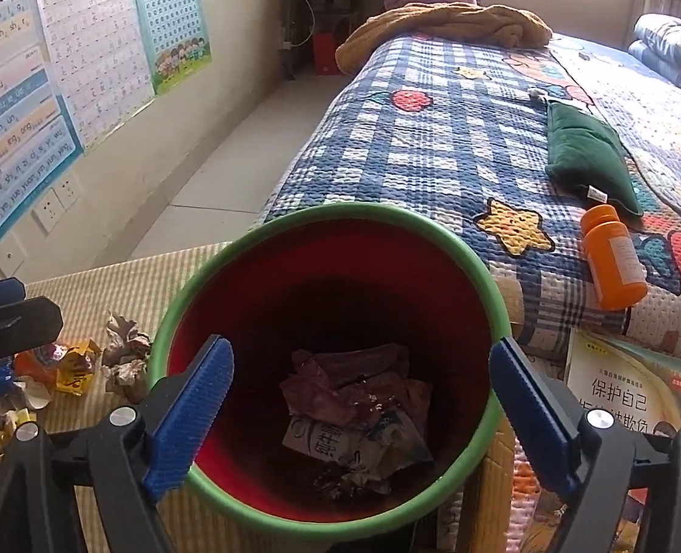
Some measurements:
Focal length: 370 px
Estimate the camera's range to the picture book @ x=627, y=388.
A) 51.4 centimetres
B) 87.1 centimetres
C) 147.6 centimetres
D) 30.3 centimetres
D
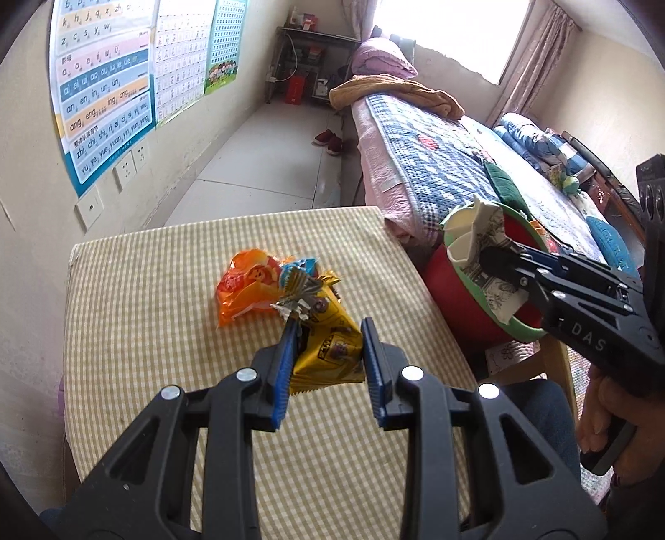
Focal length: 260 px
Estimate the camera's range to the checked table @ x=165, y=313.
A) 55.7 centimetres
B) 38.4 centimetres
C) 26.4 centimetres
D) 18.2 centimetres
C
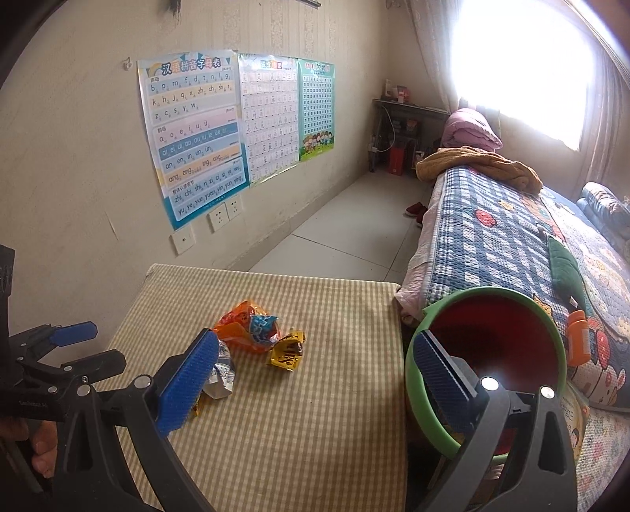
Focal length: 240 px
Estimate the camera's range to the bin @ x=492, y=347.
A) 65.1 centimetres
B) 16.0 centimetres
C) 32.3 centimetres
C
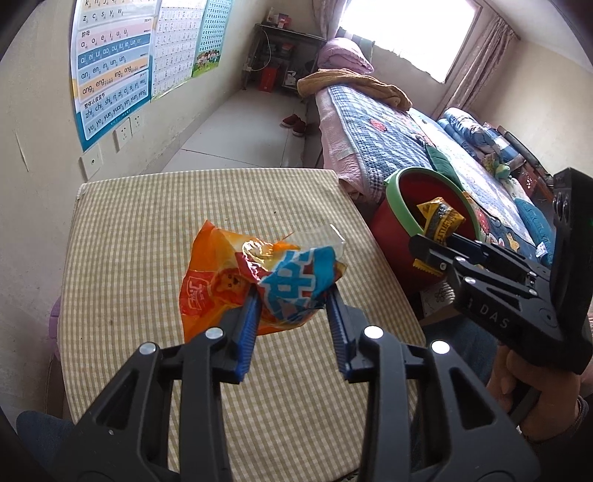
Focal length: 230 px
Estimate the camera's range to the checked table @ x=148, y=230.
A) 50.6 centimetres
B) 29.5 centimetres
B
